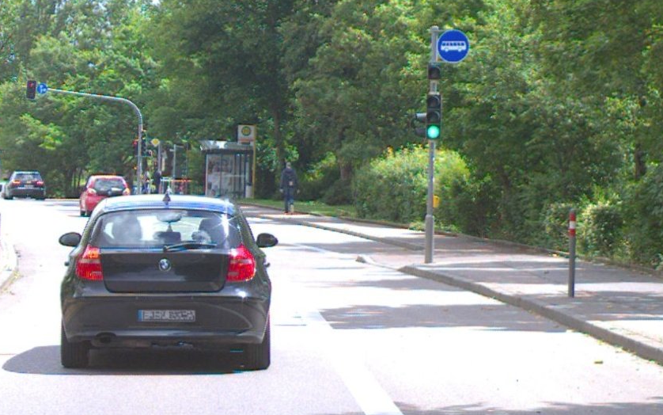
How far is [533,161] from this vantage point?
63.9 meters

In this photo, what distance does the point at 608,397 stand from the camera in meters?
19.9

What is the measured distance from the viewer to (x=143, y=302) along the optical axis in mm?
20738

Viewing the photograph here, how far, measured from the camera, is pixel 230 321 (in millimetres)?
20860

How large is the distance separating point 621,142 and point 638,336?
2900 centimetres

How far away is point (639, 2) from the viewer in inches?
1266

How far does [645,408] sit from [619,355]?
5605 mm

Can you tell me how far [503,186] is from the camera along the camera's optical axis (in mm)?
68982

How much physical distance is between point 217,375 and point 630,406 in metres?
4.11

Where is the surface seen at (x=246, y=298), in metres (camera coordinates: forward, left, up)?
(20.79, 0.65, -0.69)

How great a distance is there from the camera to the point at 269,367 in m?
21.3

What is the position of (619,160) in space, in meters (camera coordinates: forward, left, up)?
(55.38, -5.84, 0.96)

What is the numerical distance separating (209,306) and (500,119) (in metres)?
38.2

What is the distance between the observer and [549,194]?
5738cm

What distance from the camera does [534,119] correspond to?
58.3 metres

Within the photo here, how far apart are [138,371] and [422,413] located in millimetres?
4187

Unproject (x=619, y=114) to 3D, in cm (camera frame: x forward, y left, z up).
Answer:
(4570, -483, 155)
